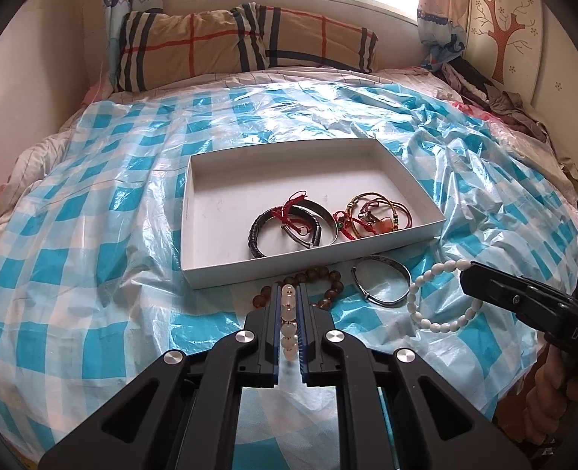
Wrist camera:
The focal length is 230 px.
<question>Which of the box @ (196, 228) and point (298, 162) is the camera farther from?</question>
<answer>point (298, 162)</answer>
<question>So is point (108, 349) further from the camera than 7.4 cm, would you say? Return a boolean.</question>
<answer>true</answer>
<question>Point (439, 355) further away than point (186, 73)? Return a boolean.</question>
<answer>false</answer>
<question>Tell me whether point (456, 307) is closer to the camera than point (121, 89). Return a boolean.</question>
<answer>true</answer>
<question>Where along the depth axis is point (143, 68), counting from the camera, in cm? Number only.</question>
<answer>59.5</answer>
<question>Measure the box @ (196, 228) to point (143, 68), straight line. (in cm) Number only.</question>
<answer>86.7</answer>
